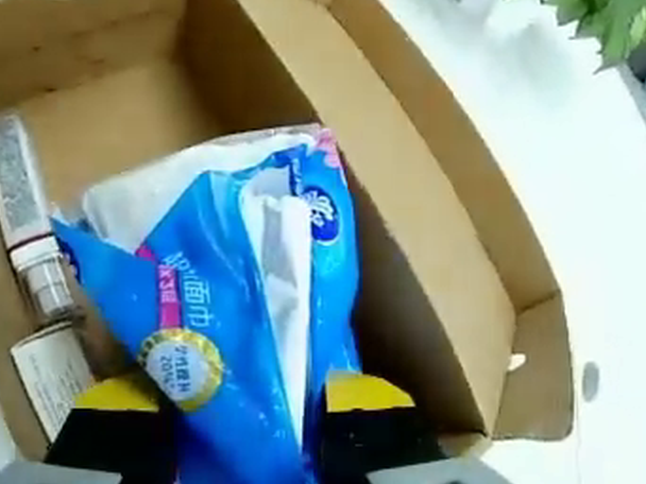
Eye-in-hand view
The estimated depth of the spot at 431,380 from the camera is 16.4 cm.
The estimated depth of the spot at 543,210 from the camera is 34.9 cm.
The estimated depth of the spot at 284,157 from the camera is 11.0 cm.
